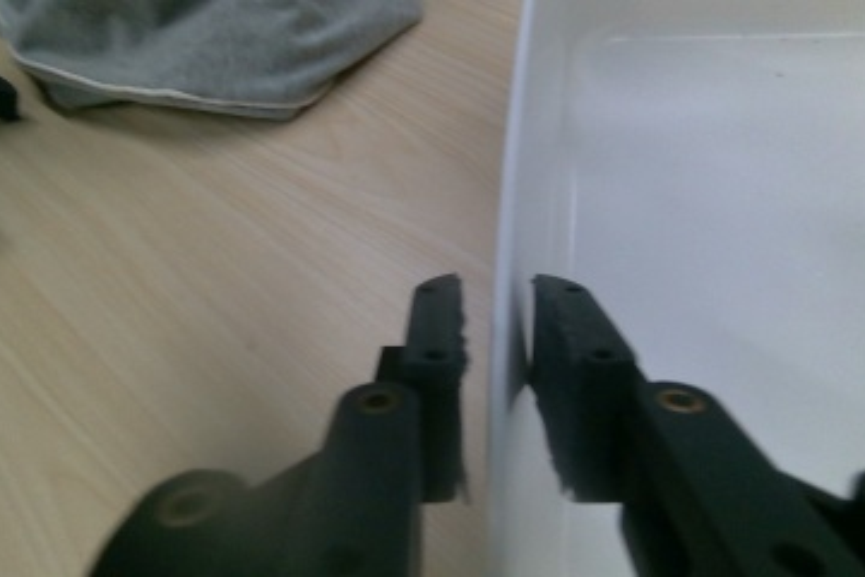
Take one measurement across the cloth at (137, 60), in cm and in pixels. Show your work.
Real size ≈ 17.8 cm
Edge pixels: (15, 60), (364, 60)
Size in pixels = 364 - 15 = 349 px
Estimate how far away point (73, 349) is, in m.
0.213
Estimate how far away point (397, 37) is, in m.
0.274
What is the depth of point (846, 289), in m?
0.182
